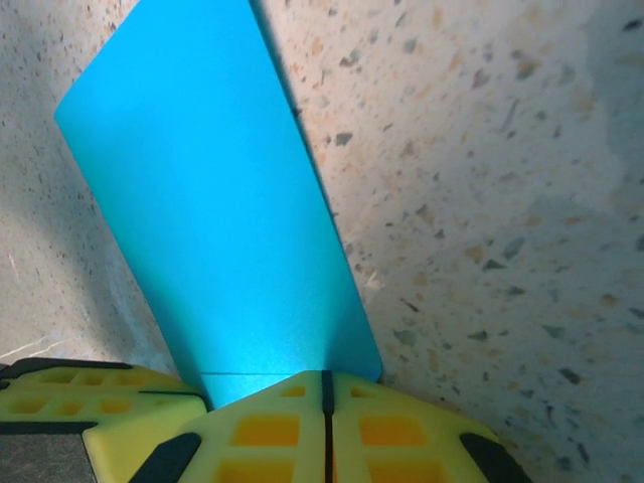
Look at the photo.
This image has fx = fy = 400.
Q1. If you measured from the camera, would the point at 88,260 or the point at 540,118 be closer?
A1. point at 540,118

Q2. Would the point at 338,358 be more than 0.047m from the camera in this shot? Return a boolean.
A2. True

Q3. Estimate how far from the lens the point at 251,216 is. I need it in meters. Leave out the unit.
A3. 0.093

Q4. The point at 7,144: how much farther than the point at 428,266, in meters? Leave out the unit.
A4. 0.131

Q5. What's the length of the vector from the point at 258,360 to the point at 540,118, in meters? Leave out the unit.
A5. 0.091

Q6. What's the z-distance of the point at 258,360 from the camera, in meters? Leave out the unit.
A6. 0.111

